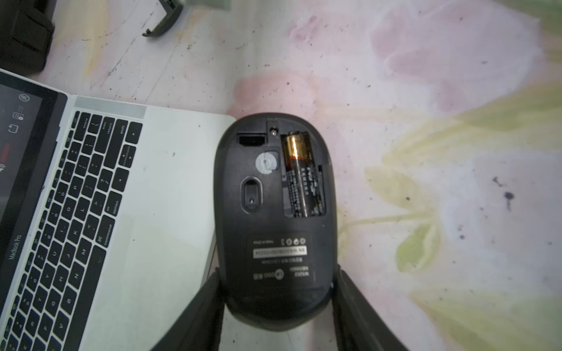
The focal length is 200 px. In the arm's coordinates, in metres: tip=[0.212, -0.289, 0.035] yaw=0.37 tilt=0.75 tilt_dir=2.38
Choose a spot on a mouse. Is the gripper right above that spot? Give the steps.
Mouse: pixel (272, 212)
Spot straight below the gripper: (277, 282)
Gap right in the picture ≈ 0.002 m
Gap up in the picture ≈ 0.031 m
Picture right, in the arm's axes = (cos(yaw), sin(yaw)) = (cos(0.37), sin(0.37)) = (0.932, 0.362)
Picture up, in the arm's axes = (-sin(yaw), cos(yaw)) = (-0.362, 0.932)
Move = gap right × picture right + gap up × picture up = 0.002 × (0.932, 0.362) + 0.031 × (-0.362, 0.932) = (-0.009, 0.030) m
New position = tip + move = (0.212, -0.289) + (-0.009, 0.030) = (0.203, -0.259) m
Distance to move = √((-0.009)² + 0.030²) = 0.031 m
Lined up (within 0.02 m)? 0.031 ≥ 0.02, so no
